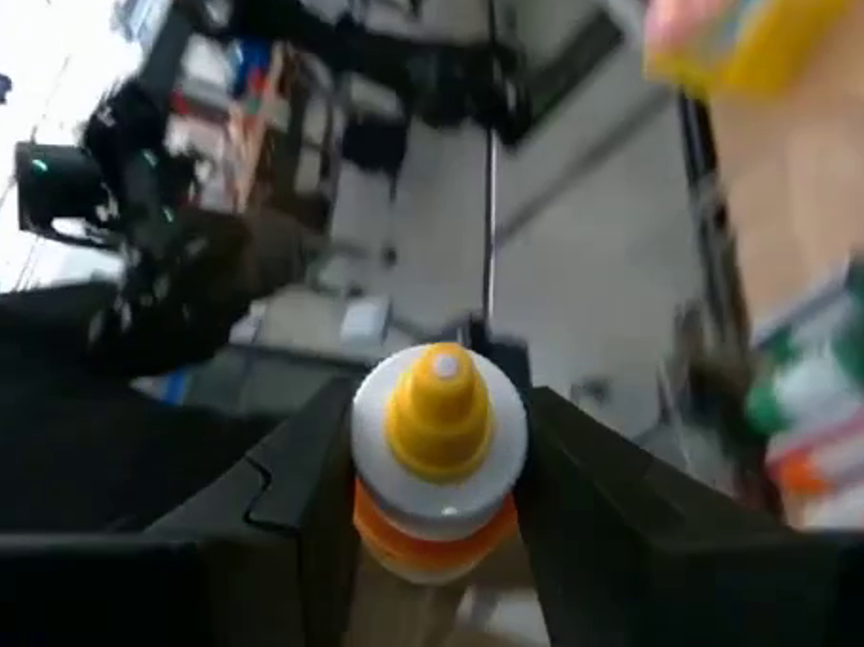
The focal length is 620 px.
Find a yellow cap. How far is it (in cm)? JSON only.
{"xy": [438, 425], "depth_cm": 8.2}
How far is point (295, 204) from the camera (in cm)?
399.8
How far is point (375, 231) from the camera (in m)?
3.986
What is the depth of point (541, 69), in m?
0.790
